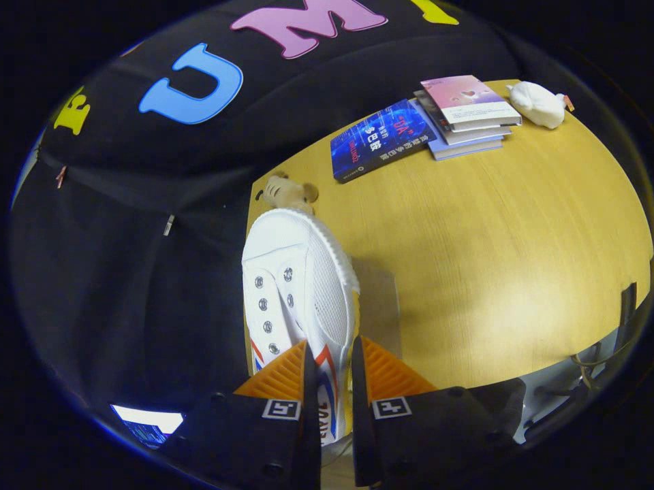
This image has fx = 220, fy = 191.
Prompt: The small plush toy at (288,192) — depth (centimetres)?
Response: 57.9 centimeters.

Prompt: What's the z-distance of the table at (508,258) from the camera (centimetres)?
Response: About 27.2 centimeters from the camera.

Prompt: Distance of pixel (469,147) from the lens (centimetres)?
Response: Its depth is about 34.0 centimeters.

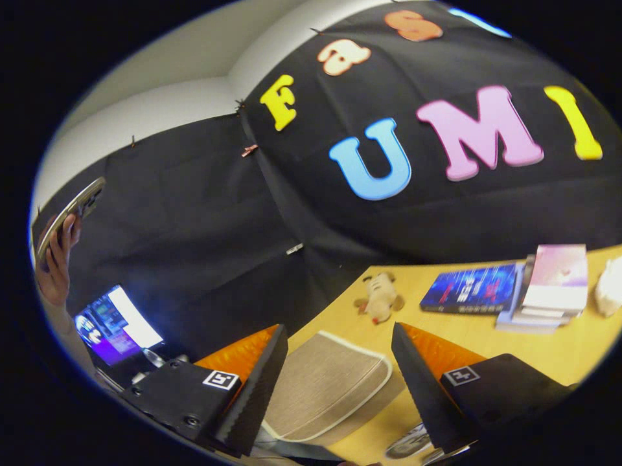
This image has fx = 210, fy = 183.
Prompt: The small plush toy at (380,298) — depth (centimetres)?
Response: 61.6 centimeters.

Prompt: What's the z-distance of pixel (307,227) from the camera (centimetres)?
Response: About 128.0 centimeters from the camera.

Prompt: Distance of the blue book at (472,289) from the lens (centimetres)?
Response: Its depth is about 41.5 centimeters.

